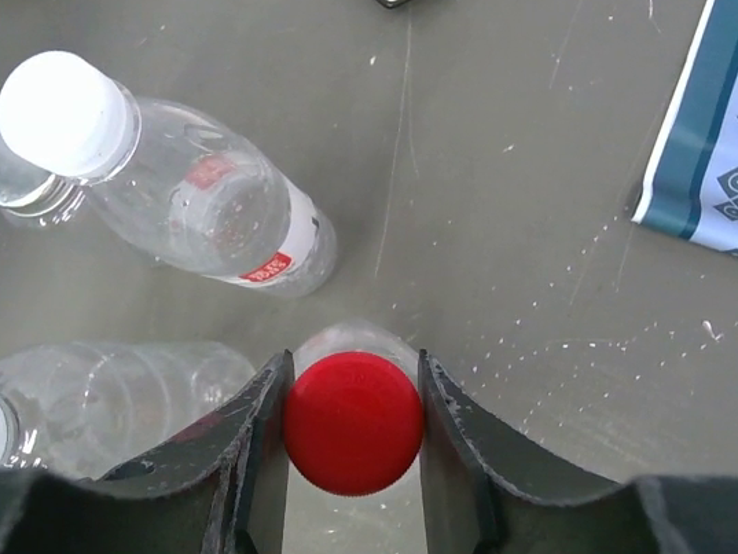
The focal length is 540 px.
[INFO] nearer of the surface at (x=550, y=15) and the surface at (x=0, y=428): surface at (x=0, y=428)
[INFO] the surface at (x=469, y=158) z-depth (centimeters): 35.1
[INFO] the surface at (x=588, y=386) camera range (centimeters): 31.7
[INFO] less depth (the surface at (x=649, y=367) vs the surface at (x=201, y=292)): surface at (x=649, y=367)
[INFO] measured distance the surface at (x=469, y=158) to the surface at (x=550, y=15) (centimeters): 10.9
